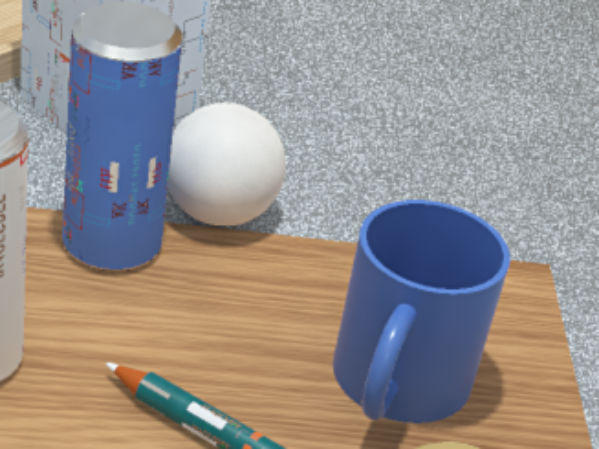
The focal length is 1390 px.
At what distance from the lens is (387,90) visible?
910 millimetres

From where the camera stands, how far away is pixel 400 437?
25.80 inches

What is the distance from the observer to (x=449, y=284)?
69.2 cm

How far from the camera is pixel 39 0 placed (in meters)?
0.791

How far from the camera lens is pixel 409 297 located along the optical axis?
0.621 m

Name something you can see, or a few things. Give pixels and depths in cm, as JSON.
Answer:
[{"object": "mug", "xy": [418, 312], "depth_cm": 62.4}]

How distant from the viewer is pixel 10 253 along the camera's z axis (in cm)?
60.0

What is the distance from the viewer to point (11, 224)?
23.27 inches

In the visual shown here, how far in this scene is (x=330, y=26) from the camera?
3.178 ft
